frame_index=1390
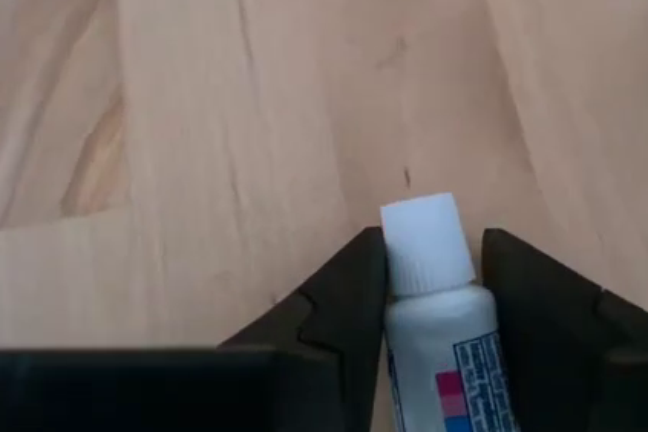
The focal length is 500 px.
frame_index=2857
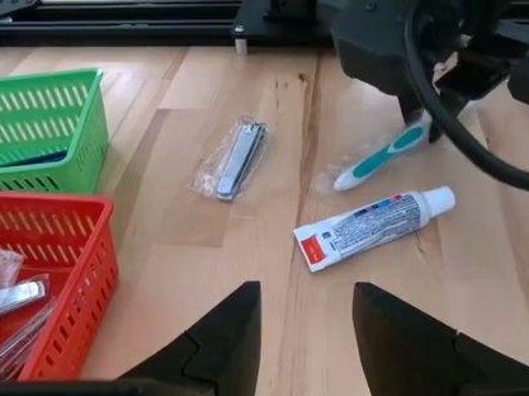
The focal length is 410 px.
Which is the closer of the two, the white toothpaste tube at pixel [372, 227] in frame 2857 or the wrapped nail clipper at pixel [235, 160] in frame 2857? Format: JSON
{"estimate": "white toothpaste tube"}
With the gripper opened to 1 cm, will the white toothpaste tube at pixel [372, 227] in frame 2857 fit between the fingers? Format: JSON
{"estimate": false}
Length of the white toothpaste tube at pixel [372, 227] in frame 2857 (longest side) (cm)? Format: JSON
{"estimate_cm": 10.7}
